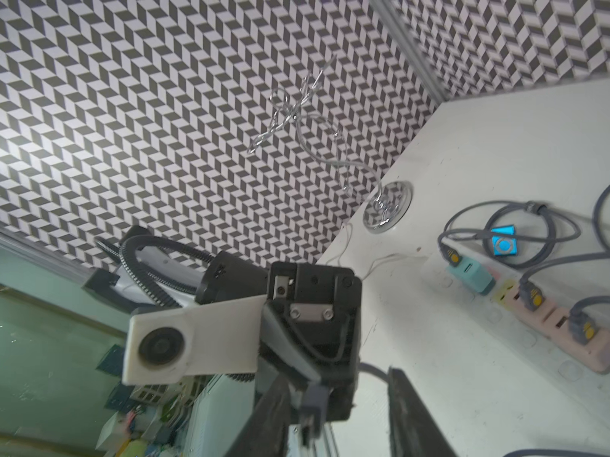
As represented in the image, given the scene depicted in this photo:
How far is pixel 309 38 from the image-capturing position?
2.094 feet

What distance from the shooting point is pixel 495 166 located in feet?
1.496

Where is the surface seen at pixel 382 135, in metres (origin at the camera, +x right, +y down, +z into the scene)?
(0.232, -0.256, 0.751)

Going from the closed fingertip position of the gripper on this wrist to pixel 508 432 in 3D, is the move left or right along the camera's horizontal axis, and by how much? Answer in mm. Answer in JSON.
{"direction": "right", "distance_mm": 202}

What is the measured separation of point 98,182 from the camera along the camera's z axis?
2.112 feet

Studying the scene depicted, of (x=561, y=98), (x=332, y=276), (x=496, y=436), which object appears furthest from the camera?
(x=561, y=98)

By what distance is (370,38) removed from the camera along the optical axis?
66.7 centimetres

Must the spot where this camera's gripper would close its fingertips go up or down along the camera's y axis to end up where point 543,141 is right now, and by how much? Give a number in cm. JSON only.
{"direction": "up", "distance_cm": 19.1}

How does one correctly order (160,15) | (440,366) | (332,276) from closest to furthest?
(332,276), (440,366), (160,15)

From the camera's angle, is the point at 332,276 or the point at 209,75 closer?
the point at 332,276

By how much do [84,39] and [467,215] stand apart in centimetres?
81.2

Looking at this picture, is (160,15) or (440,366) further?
(160,15)

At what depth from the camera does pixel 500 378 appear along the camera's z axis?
0.277m

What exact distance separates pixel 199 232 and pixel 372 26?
683mm

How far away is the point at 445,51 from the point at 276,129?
0.448m

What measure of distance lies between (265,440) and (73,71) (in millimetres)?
770

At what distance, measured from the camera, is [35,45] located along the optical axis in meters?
0.546

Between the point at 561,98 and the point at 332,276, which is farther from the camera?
the point at 561,98

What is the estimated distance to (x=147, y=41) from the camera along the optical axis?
0.577 m

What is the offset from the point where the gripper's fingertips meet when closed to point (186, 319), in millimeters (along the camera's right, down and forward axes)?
(-81, -3, 64)

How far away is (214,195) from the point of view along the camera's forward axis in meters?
0.711

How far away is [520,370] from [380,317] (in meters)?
0.220

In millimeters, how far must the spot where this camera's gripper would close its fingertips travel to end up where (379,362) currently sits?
374

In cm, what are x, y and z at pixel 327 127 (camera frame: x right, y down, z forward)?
(6.6, -26.0, 71.1)

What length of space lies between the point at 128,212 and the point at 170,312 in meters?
0.645

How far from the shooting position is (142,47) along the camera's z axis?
1.897 feet

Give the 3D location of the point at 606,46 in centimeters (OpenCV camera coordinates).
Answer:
(45.4, -25.7, 36.4)
